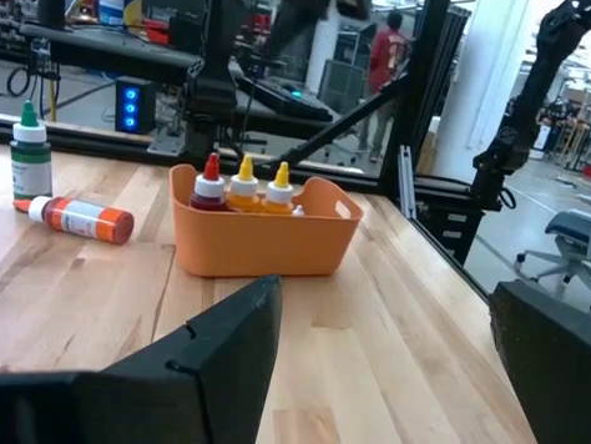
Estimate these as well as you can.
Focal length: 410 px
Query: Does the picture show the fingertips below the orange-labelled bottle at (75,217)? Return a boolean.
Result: True.
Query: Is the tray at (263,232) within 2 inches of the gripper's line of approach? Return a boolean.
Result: False
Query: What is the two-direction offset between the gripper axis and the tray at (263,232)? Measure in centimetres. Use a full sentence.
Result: The in-plane displacement from the gripper axis to the tray at (263,232) amounts to 10.5 centimetres left and 9.7 centimetres down.
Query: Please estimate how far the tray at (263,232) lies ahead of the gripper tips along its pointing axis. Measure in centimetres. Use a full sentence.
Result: Along the gripper's pointing direction, the tray at (263,232) lies ahead of the fingertips by 29.4 centimetres.
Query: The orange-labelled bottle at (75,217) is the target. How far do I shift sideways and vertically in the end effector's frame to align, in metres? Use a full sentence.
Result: To center the orange-labelled bottle at (75,217) on the tool axis, the gripper moves 0.309 metres left and 0.085 metres down.
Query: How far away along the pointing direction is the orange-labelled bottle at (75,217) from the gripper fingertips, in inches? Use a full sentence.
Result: Counting only the direction the gripper points, the orange-labelled bottle at (75,217) is ahead of the jaw tips by 12.0 inches.
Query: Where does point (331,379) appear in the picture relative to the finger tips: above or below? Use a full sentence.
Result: In the picture, point (331,379) is below the finger tips.
